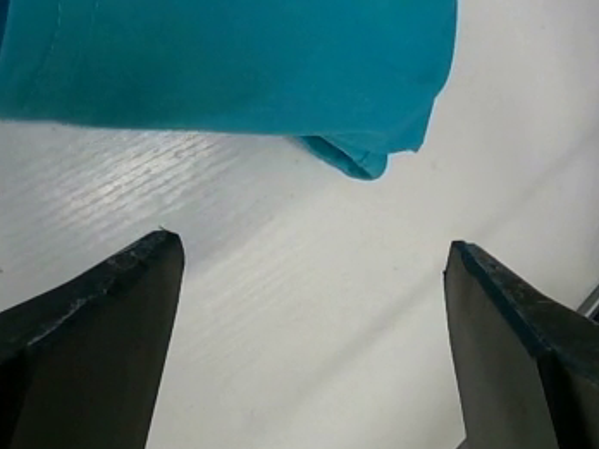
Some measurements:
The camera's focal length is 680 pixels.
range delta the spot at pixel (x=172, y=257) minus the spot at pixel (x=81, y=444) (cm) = 5
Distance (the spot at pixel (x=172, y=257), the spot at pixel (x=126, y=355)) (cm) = 4
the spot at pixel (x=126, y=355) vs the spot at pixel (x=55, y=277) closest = spot at pixel (x=126, y=355)
